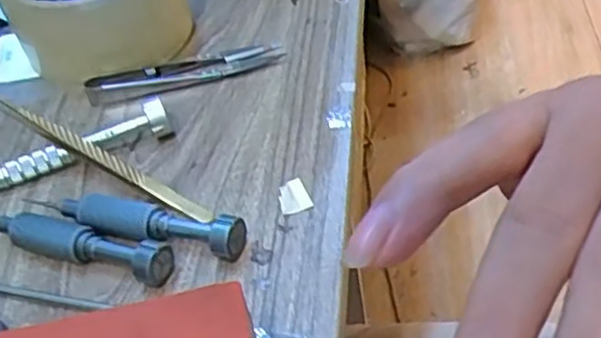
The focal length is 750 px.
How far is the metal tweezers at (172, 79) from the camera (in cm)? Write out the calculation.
Edges: (86, 94), (285, 53)
True size across the line of sight: about 10.9 cm
Apparent size = sqrt((285 - 86)^2 + (94 - 53)^2) = 203 px
Distance from the camera = focal length * true size / apparent size = 750 * 10.9 / 203 = 40.3 cm
